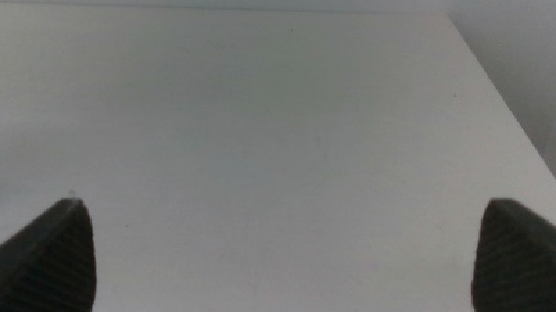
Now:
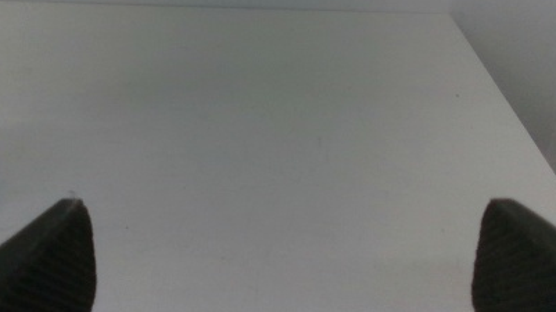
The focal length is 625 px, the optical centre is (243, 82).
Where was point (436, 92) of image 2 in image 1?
[434, 92]
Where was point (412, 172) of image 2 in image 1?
[410, 172]
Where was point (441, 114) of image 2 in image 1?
[439, 114]
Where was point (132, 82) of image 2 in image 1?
[132, 82]
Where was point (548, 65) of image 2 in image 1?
[546, 66]
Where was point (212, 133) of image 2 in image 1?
[212, 133]
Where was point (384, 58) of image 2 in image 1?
[383, 59]
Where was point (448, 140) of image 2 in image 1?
[446, 140]
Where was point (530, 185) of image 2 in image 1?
[527, 184]
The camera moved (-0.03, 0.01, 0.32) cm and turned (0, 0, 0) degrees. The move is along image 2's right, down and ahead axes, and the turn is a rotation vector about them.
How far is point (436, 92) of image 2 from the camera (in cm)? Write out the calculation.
Match in image 1: (434, 92)
Lens distortion: small
With the camera's turn undone = (434, 92) rotated by (0, 0, 0) degrees = (434, 92)
Parallax in x = 434 - 436 = -2 px, too small to triangulate
Estimated depth ≈ 50.9 cm
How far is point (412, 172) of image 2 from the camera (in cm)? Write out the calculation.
Match in image 1: (410, 172)
Lens distortion: small
With the camera's turn undone = (410, 172) rotated by (0, 0, 0) degrees = (410, 172)
Parallax in x = 410 - 412 = -2 px, too small to triangulate
Estimated depth ≈ 41.3 cm
